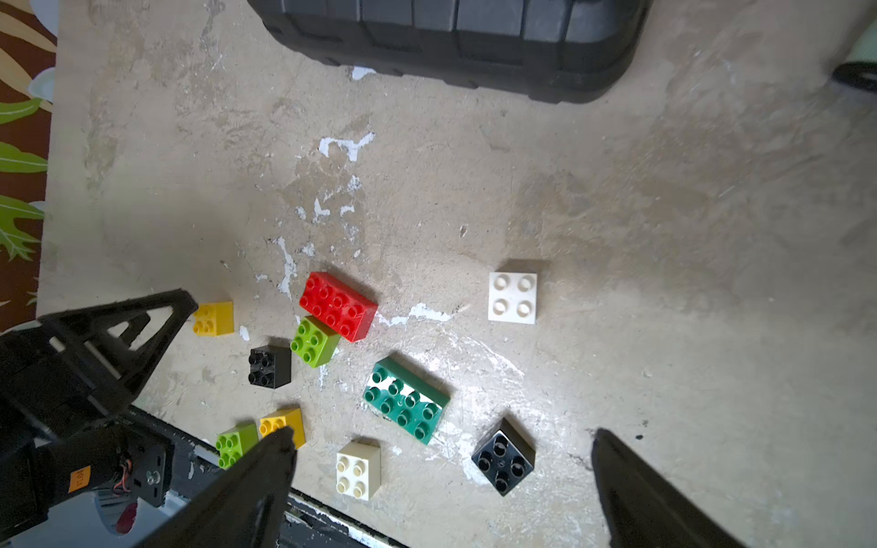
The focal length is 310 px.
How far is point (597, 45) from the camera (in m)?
0.15
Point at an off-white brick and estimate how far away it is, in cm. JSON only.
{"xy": [358, 469], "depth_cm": 25.3}
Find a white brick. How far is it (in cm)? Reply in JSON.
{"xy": [513, 297], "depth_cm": 21.1}
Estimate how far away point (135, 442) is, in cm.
37.1
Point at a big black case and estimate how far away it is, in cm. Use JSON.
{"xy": [451, 43], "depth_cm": 18.4}
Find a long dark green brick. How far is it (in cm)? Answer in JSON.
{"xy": [405, 400], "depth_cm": 23.5}
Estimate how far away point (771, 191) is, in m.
0.18
